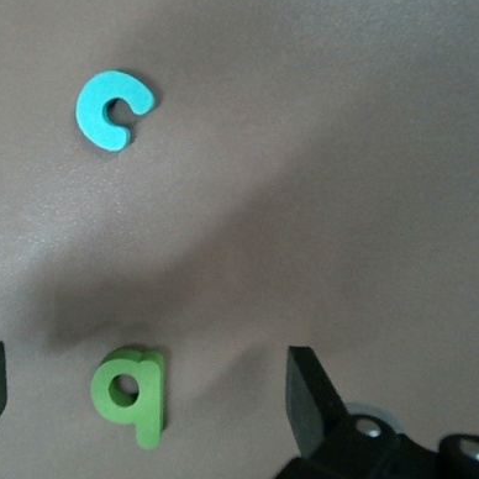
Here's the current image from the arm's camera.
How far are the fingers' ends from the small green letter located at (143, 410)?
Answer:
About 1.5 centimeters.
